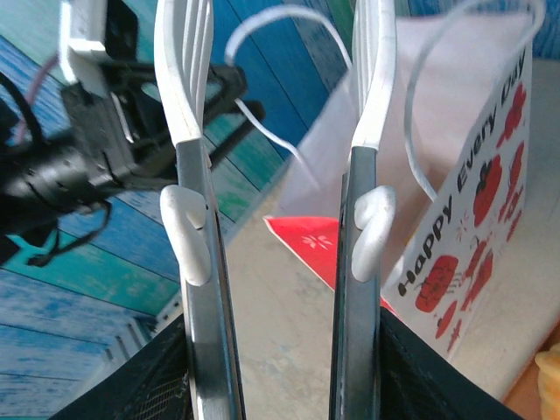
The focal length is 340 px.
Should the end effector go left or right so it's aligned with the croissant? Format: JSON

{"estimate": "right"}

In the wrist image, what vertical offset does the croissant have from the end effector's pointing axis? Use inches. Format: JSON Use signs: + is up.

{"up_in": -8.7}

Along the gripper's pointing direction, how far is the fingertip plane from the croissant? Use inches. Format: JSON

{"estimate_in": 4.7}

